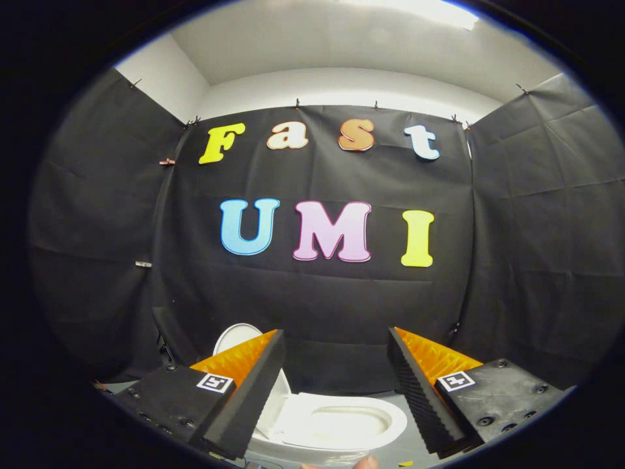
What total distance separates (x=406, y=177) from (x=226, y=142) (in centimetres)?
110.3

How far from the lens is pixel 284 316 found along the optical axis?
99.4 centimetres

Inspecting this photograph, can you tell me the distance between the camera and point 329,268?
0.986 meters

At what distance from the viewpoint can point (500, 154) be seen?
659mm

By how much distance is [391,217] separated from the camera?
0.967 metres

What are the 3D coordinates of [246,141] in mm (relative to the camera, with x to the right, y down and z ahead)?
(-423, -645, 1122)

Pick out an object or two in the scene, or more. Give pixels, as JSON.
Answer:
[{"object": "toilet", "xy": [334, 426]}, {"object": "lid", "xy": [238, 337]}]

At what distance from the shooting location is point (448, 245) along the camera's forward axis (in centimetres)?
89.6

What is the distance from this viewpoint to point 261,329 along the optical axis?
1.004 meters

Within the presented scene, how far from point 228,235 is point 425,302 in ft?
3.618

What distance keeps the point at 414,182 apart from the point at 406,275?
0.550 meters

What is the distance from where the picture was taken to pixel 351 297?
0.952 metres

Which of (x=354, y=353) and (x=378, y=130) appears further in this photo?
(x=378, y=130)

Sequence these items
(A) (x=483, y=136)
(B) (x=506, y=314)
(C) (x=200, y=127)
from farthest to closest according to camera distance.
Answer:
(C) (x=200, y=127)
(A) (x=483, y=136)
(B) (x=506, y=314)

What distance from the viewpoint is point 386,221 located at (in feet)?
3.182

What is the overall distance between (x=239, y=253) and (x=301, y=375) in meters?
0.878

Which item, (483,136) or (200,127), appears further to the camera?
(200,127)

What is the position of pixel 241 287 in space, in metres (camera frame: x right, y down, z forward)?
(-0.386, 0.317, 1.038)
